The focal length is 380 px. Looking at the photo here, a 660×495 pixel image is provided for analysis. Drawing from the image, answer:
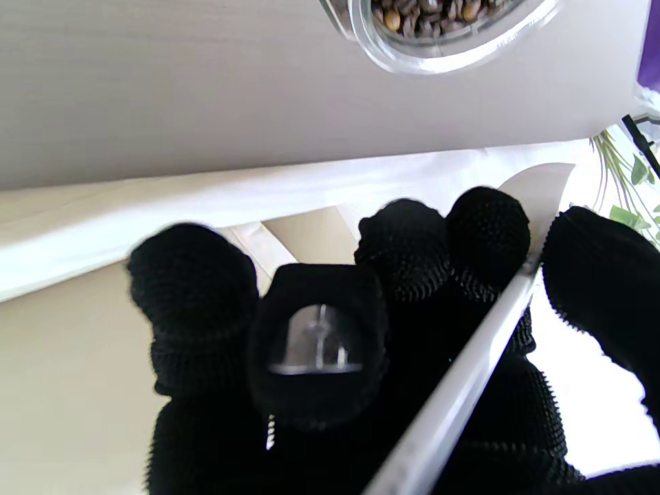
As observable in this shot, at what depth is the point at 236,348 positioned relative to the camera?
76mm

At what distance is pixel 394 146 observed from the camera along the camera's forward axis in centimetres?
51.0

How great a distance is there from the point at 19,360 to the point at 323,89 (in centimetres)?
35.4

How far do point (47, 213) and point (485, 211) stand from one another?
42.0 cm

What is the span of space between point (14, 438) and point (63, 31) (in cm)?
30.1

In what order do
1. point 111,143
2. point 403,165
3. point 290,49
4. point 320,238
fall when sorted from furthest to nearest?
point 403,165
point 320,238
point 111,143
point 290,49

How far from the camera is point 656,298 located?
0.06m

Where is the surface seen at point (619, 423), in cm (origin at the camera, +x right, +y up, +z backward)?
(36.8, -22.6, -43.4)

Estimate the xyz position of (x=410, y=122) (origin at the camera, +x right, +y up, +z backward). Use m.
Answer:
(0.103, 0.160, -0.466)

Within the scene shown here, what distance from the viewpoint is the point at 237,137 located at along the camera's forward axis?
400 mm

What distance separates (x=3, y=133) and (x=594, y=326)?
0.40 metres

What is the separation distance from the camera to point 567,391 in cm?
43.8

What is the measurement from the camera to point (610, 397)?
1.472 feet

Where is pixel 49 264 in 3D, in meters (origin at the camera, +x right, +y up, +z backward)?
(-0.245, -0.015, -0.365)

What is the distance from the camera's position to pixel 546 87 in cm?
48.6

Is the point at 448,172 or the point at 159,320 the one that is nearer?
the point at 159,320

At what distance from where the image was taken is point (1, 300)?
36.0cm

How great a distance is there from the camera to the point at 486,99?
469 mm

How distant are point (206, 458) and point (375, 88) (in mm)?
379

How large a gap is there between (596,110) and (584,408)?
514 mm

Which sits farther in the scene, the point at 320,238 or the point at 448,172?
the point at 448,172

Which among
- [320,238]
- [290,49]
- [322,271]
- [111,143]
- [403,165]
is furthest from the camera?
[403,165]

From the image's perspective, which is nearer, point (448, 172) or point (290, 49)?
point (290, 49)
